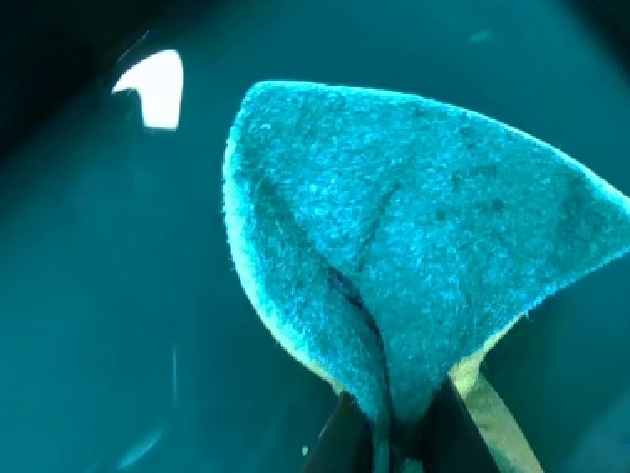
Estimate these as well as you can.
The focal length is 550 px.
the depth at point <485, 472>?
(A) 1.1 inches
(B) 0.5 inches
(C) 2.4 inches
(C) 2.4 inches
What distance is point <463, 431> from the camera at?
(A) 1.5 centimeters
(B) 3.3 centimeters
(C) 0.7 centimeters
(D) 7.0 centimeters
(D) 7.0 centimeters
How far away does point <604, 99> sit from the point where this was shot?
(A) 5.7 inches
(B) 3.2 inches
(A) 5.7 inches
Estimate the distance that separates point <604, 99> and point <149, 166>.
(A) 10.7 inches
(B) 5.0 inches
(B) 5.0 inches
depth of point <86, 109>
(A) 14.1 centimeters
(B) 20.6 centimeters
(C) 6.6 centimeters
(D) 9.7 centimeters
(A) 14.1 centimeters
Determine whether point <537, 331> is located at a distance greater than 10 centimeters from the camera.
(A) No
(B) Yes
(B) Yes
